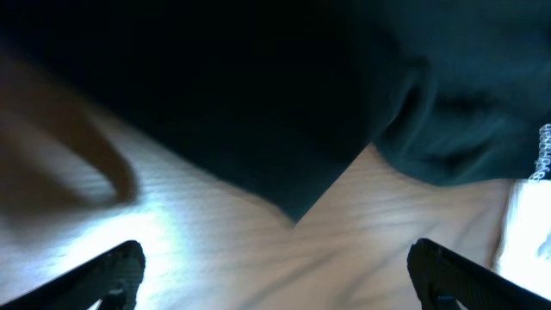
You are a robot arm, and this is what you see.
**How big is the gap between the gripper tips and the fabric located at <267, 84>?
A: 11.7 cm B: 7.1 cm C: 2.6 cm D: 4.3 cm**
B

